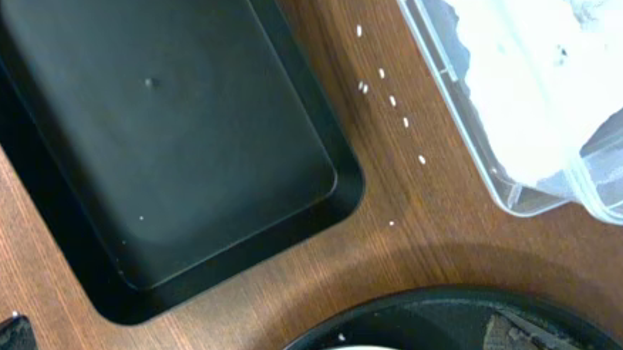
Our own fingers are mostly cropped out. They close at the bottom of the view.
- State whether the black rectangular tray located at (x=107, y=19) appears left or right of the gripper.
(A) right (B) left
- (B)
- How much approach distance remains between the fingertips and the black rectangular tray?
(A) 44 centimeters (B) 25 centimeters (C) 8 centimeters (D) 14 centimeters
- (B)
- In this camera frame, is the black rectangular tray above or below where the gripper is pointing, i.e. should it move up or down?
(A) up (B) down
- (A)
